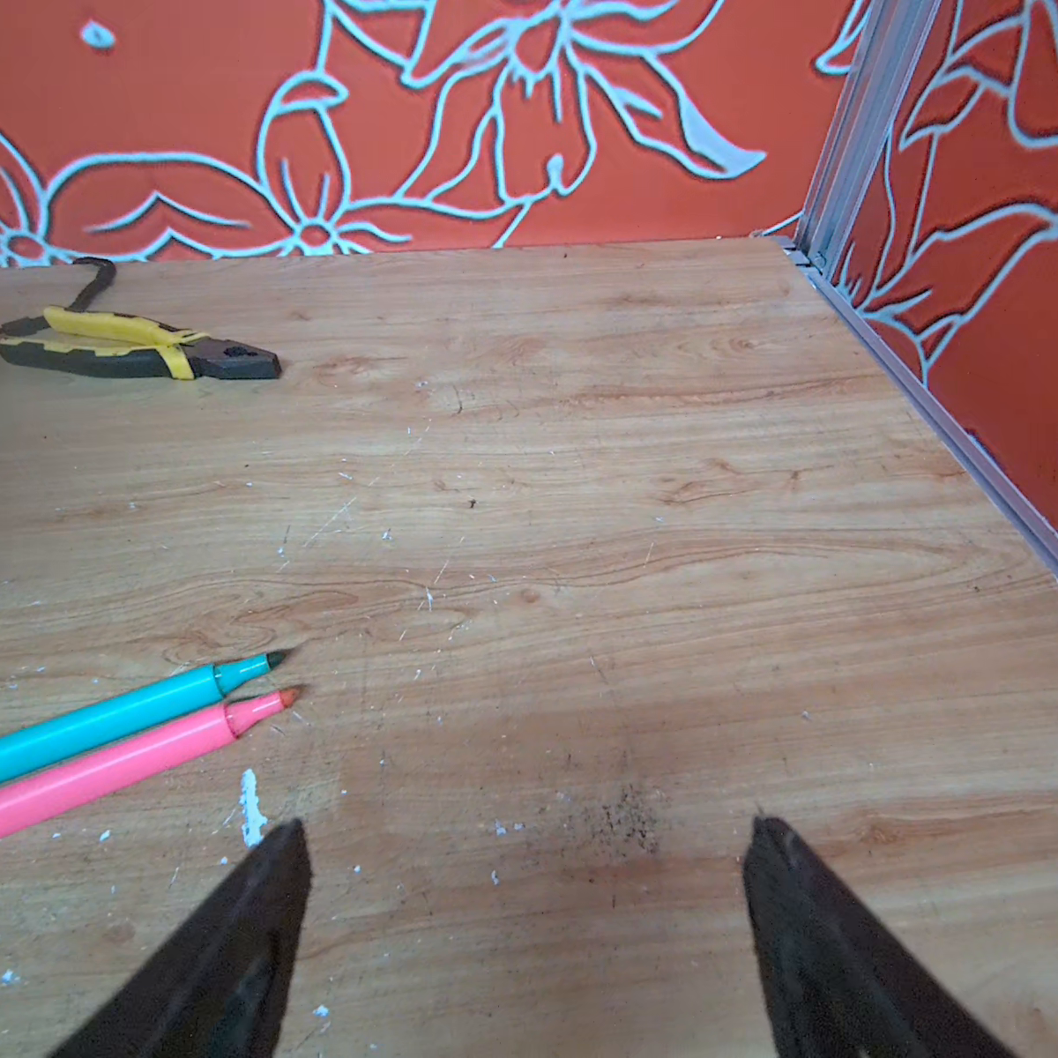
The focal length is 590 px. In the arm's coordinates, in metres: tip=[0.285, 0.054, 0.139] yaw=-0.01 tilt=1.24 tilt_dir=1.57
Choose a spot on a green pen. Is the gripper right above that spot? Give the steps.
Green pen: pixel (106, 719)
Spot straight below the gripper: (531, 984)
Error right in the image: about -0.163 m
Error up in the image: about 0.075 m
Image right, in the arm's axes = (cos(yaw), sin(yaw)) = (cos(-0.01), sin(-0.01)) = (1.000, -0.010)
Image up, in the arm's axes = (-sin(yaw), cos(yaw)) = (0.010, 1.000)
Move = error right * image right + error up * image up = -0.163 * (1.000, -0.010) + 0.075 * (0.010, 1.000) = (-0.162, 0.077) m
Target = tip + move = (0.285, 0.054) + (-0.162, 0.077) = (0.123, 0.131) m
Distance to move = sqrt((-0.162)^2 + 0.077^2) = 0.179 m
Lined up (within 0.02 m)? 0.179 >= 0.02, so no
